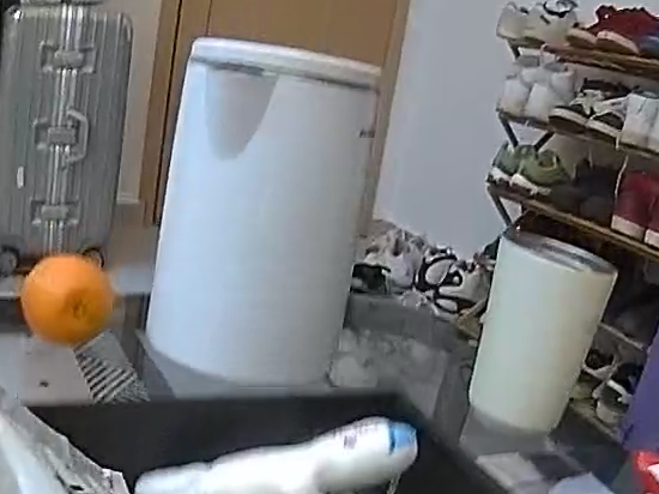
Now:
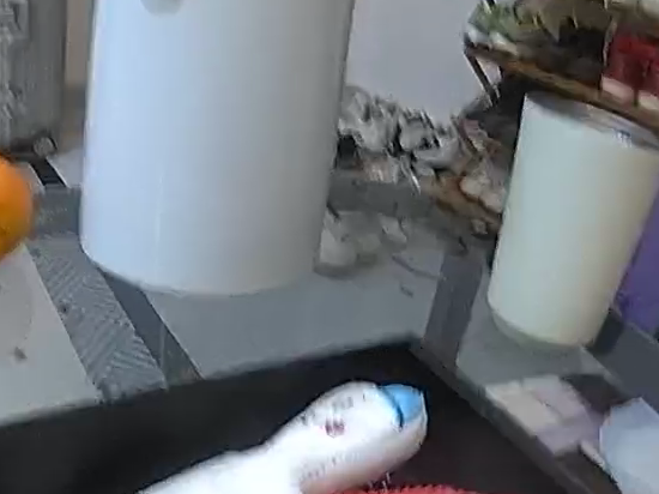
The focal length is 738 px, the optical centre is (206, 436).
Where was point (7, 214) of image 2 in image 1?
[97, 303]
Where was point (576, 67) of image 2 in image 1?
[590, 205]
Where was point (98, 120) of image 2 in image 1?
[169, 239]
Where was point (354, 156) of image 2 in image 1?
[382, 286]
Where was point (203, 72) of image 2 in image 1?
[254, 207]
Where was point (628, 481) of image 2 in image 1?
out of view
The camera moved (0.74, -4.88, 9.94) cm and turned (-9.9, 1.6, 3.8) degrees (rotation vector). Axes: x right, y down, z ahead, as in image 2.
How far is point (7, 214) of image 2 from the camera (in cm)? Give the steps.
Match in image 1: (97, 303)
Lens distortion: too large to triangulate
Depth by eye ≈ 36.4 cm
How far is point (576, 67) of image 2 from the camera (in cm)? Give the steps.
Match in image 1: (590, 205)
Lens distortion: too large to triangulate
Depth by eye ≈ 136.6 cm
